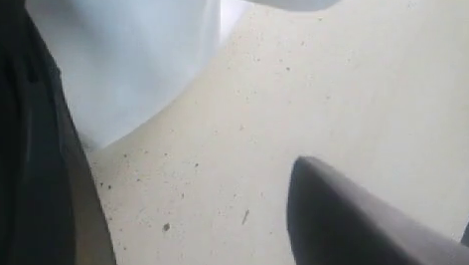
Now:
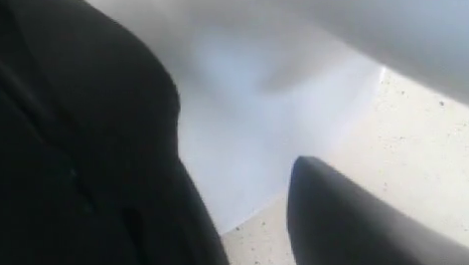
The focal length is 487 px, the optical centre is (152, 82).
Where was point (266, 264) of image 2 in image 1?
[148, 182]
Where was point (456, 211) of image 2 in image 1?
[295, 147]
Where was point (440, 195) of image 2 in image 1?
[283, 135]
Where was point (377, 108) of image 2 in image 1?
[238, 73]
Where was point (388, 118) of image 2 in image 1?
[246, 80]
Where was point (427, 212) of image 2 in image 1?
[273, 147]
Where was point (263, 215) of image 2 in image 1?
[147, 147]
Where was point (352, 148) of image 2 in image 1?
[218, 101]
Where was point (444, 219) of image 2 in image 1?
[285, 152]
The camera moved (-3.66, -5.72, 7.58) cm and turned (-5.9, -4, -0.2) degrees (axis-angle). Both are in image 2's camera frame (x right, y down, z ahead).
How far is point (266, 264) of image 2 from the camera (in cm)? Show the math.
Same point in image 1: (148, 182)
Lens distortion: small
Corrected for the turn = (148, 182) rotated by (5.9, 4, 0.2) degrees = (182, 131)
Shift in y = 131 - 264 = -133 px
Pixels from centre = 131 - 82 = 49 px
Depth = (focal length * move down - pixels from centre * move ahead) / shift = (487 * (-5.72) - 49 * 7.58) / (-133) = (-2785.64 - 371.42) / (-133) = -3157.06 / (-133) = 23.7 cm
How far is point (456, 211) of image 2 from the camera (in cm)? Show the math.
Same point in image 1: (295, 147)
Lens distortion: small
Corrected for the turn = (295, 147) rotated by (5.9, 4, 0.2) degrees = (331, 98)
Shift in x = 331 - 456 = -125 px
Pixels from centre = 331 - 152 = 179 px
Depth = (focal length * move right - pixels from centre * move ahead) / shift = (487 * (-3.66) - 179 * 7.58) / (-125) = (-1782.42 - 1356.82) / (-125) = -3139.24 / (-125) = 25.1 cm
